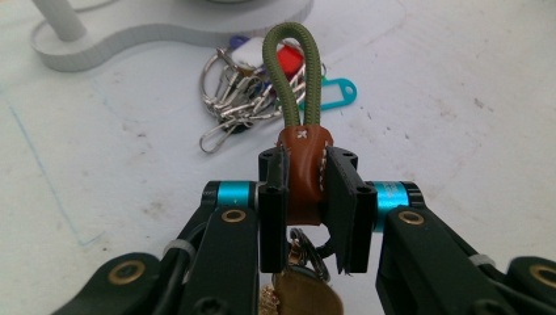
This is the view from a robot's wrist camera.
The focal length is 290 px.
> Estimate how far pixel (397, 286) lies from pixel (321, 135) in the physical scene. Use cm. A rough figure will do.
6cm
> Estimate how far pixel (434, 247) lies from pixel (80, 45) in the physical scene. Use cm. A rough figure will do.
26cm
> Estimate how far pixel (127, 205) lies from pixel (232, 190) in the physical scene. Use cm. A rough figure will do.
12cm
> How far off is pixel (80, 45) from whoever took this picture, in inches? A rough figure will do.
9in
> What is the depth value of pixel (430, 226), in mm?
67mm
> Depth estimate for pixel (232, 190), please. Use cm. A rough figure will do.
9cm
